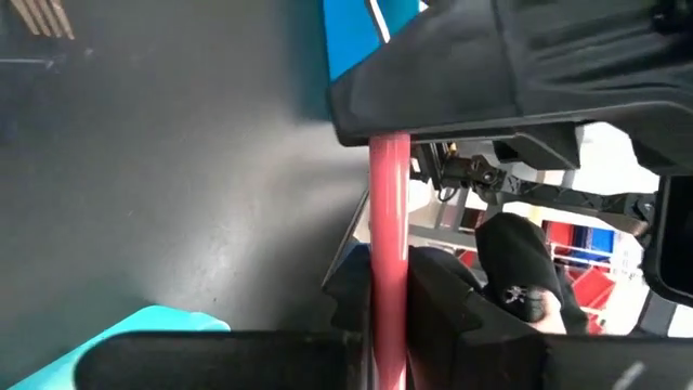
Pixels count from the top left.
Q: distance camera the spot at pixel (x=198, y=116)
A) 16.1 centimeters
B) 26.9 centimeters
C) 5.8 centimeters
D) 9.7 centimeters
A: B)
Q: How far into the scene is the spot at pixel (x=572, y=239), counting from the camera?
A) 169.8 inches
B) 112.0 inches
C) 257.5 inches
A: B)
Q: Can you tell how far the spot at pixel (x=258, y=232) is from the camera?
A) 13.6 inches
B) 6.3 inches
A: A)
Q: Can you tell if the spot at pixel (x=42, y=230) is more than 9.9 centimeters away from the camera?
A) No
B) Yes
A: B)
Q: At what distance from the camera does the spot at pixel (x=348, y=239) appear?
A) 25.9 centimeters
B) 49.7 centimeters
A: B)
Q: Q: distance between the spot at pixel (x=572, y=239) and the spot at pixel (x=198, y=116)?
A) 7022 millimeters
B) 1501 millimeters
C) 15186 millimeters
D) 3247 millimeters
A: D)
